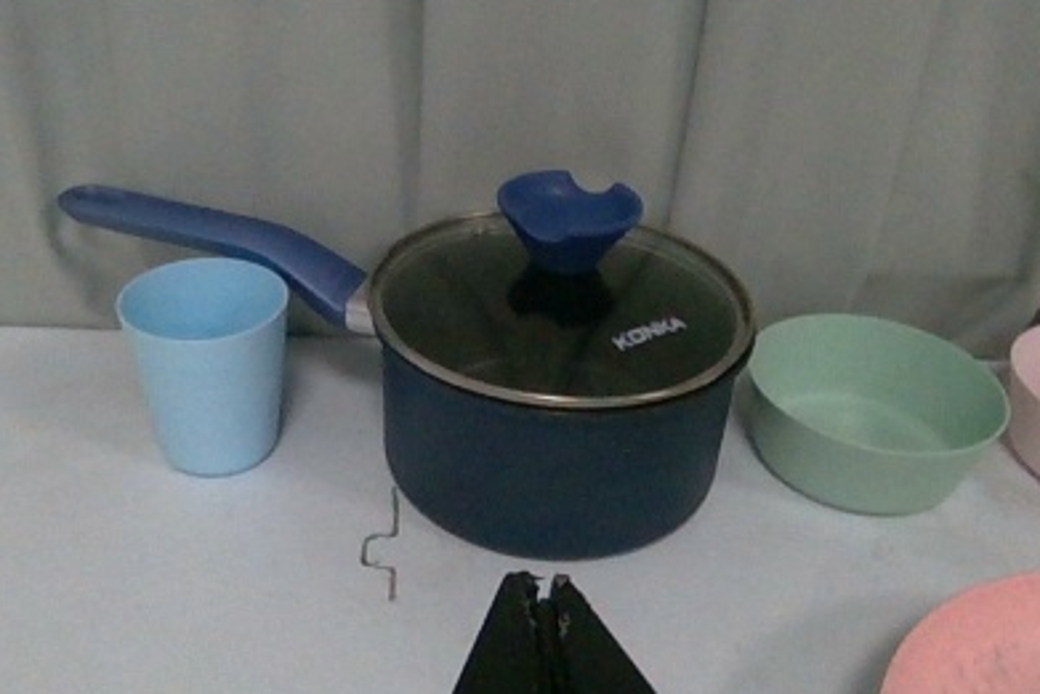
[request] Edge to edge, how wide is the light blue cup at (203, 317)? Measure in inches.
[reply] 2.6 inches.
